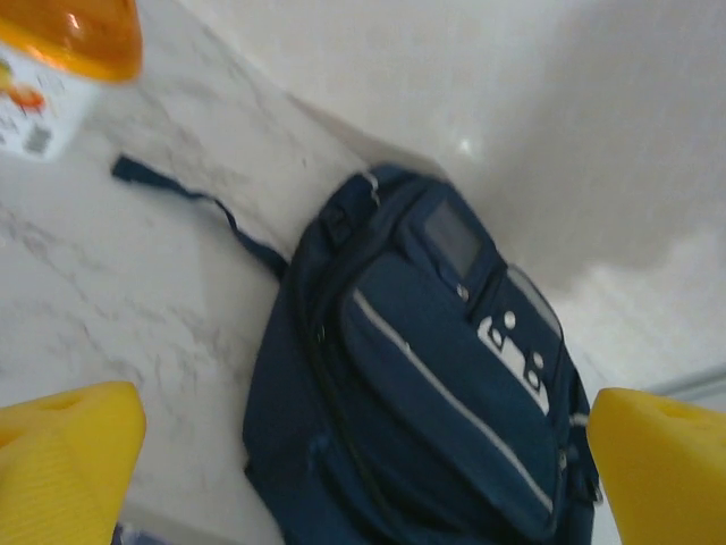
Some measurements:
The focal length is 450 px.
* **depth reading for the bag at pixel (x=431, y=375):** 0.344 metres
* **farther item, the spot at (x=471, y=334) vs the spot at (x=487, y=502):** The spot at (x=471, y=334)
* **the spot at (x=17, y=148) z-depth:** 0.264 metres
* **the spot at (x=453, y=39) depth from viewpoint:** 0.455 metres
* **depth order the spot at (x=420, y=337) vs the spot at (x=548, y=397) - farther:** The spot at (x=548, y=397)
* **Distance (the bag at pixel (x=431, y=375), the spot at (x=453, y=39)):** 0.341 metres
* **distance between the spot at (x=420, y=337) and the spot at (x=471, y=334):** 0.080 metres
